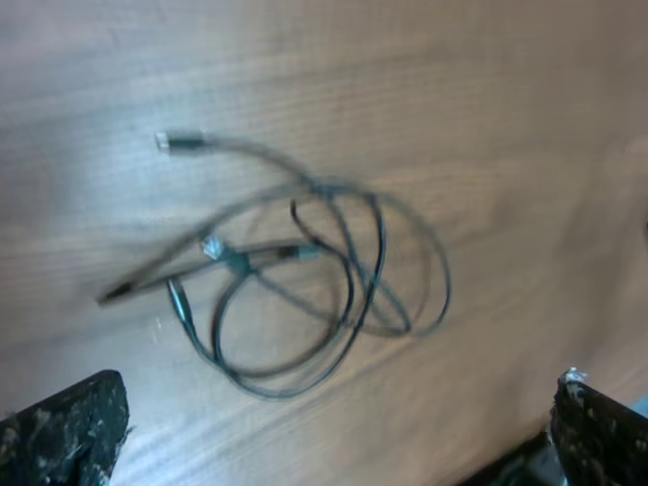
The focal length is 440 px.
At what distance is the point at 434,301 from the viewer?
18.05 inches

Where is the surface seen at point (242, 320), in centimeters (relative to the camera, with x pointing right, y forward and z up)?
(-6.6, 36.0, -6.3)

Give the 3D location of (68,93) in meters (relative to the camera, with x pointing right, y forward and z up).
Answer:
(-0.164, 0.288, 0.096)

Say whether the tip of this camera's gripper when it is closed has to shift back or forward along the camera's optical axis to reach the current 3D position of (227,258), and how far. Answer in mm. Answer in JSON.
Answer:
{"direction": "forward", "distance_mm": 254}

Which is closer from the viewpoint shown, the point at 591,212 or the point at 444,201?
the point at 444,201

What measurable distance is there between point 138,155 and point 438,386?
14.71 inches

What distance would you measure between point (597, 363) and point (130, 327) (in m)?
0.638

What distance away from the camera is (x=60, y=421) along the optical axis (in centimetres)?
7.5

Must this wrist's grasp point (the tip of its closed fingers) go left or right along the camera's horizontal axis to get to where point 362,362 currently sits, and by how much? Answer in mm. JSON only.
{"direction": "right", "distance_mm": 34}

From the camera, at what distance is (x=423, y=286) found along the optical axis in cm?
44.9

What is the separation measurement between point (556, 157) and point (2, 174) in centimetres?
55.6

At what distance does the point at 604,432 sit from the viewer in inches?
2.95

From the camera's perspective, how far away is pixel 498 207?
491mm

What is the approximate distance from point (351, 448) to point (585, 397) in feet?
1.267

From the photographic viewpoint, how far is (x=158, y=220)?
322 millimetres

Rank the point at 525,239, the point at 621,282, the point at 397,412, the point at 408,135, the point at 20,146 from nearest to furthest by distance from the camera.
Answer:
1. the point at 20,146
2. the point at 408,135
3. the point at 397,412
4. the point at 525,239
5. the point at 621,282

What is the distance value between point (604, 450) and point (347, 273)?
0.330 metres

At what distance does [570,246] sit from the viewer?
0.566m

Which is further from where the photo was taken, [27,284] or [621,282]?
[621,282]

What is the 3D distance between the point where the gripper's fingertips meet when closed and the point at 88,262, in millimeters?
266

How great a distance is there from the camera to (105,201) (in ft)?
1.000

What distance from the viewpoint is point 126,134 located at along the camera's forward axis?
0.306 metres

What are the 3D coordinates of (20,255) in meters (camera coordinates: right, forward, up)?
(-0.192, 0.286, -0.008)

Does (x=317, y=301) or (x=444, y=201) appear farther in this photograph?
(x=444, y=201)

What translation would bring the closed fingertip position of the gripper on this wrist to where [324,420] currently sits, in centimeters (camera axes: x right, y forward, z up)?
(-0.3, 31.4, -13.2)

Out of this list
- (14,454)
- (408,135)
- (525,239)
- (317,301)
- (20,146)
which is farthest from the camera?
(525,239)
